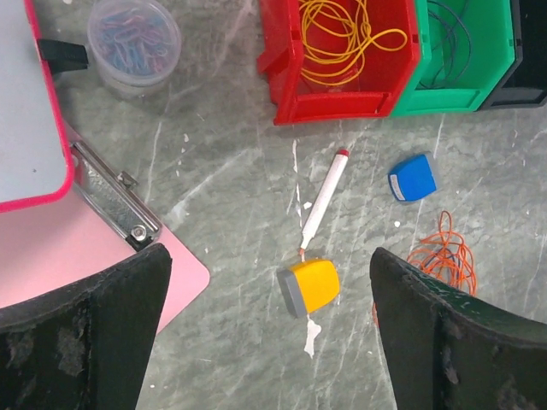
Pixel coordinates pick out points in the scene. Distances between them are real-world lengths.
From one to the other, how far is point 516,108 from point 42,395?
51.9 cm

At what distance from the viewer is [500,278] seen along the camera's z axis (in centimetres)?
46.6

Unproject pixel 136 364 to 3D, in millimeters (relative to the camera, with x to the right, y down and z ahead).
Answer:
(-43, 50, 116)

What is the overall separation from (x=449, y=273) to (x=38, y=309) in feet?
1.445

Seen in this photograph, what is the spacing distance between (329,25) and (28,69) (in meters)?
0.260

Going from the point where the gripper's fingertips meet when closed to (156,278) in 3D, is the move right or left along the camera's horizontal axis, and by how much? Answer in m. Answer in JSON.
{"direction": "left", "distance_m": 0.040}

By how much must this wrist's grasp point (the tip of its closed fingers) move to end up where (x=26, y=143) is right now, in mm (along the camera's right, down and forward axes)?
(-151, -56, 82)

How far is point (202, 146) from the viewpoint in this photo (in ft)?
1.052

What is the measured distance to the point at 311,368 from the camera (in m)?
0.366

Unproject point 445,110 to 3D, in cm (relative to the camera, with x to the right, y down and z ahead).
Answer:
(18.0, -9.9, 38.0)

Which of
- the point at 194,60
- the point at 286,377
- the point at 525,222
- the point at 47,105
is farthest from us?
the point at 525,222

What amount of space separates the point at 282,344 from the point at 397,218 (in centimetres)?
18.2

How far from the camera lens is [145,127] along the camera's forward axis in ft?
0.995

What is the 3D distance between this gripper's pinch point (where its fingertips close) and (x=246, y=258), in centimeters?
19.2

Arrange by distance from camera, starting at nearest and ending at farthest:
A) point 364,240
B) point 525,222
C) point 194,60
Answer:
1. point 194,60
2. point 364,240
3. point 525,222

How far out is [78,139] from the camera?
0.283 metres

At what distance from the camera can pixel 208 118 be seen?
1.057ft

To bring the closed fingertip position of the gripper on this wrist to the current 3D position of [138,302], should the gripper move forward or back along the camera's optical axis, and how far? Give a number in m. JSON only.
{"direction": "back", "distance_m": 0.033}

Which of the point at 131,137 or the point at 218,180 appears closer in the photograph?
the point at 131,137

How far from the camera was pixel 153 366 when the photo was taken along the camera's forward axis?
30.9cm

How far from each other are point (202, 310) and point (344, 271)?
0.148 meters

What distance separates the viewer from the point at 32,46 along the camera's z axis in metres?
0.246

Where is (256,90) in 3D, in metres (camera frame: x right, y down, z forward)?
(-0.015, -0.104, 0.338)

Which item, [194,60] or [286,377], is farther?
[286,377]

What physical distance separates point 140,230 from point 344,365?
0.810 feet

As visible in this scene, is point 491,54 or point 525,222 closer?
point 491,54

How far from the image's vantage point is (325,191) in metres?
0.356
